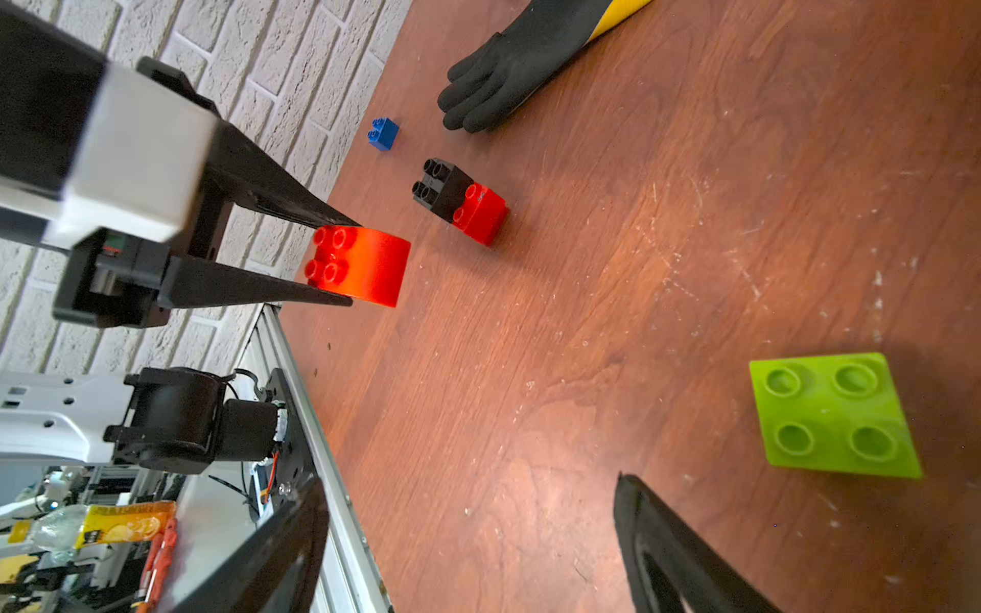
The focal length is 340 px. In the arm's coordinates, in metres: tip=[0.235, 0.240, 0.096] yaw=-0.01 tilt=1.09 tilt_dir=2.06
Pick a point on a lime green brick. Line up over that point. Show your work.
Lime green brick: at (833, 420)
Spot straight below the gripper: (607, 488)
Offset right in the image ≈ 0.079 m
Offset up in the image ≈ 0.020 m
Image right, in the arm's axes = (cos(yaw), sin(yaw)) = (cos(-0.01), sin(-0.01)) = (1.000, -0.010)
Image up, in the arm's axes = (-sin(yaw), cos(yaw)) = (0.010, 1.000)
Move = offset right × image right + offset up × image up = 0.079 × (1.000, -0.010) + 0.020 × (0.010, 1.000) = (0.079, 0.019) m
Goal = tip + move = (0.235, 0.240) + (0.079, 0.019) = (0.314, 0.259) m
Length of the move = √(0.079² + 0.019²) = 0.081 m
Lined up already (within 0.02 m)? 0.081 ≥ 0.02, so no
